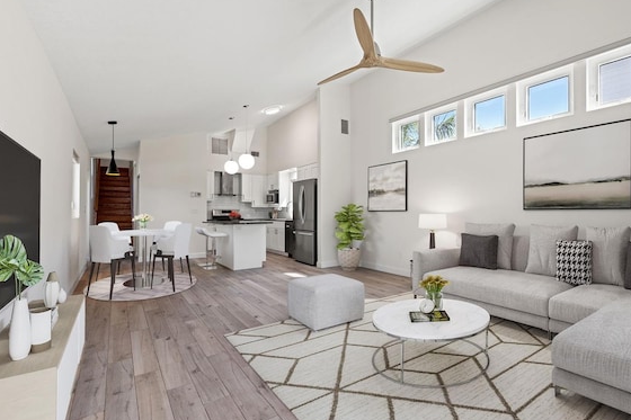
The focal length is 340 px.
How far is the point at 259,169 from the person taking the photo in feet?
32.6

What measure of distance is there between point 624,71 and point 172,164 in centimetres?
819

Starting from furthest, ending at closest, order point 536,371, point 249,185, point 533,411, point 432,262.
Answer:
point 249,185
point 432,262
point 536,371
point 533,411

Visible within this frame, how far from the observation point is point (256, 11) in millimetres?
3074

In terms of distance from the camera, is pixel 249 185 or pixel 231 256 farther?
pixel 249 185

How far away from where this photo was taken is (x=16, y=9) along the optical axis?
2.20 m

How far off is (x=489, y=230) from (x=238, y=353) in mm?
3172

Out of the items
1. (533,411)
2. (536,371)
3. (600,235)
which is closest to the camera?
(533,411)

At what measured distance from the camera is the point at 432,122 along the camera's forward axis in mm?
5257

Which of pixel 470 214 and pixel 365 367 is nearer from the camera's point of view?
pixel 365 367

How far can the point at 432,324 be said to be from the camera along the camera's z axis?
228cm

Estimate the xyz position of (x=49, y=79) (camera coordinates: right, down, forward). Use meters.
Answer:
(-2.48, -1.22, 3.27)

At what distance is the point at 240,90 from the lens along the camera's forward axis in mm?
5247

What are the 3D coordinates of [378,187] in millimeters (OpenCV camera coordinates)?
(1165, -420, 6166)

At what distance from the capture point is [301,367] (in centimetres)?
253

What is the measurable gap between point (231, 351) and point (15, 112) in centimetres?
227

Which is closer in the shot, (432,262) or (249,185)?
(432,262)

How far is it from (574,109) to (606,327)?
2639mm

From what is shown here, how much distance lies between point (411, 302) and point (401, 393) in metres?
0.83

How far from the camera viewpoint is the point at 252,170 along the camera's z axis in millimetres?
9811

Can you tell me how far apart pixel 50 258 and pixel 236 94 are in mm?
3298

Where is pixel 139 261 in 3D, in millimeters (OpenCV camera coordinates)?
(-4060, 1193, 8038)

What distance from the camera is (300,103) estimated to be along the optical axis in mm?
7822
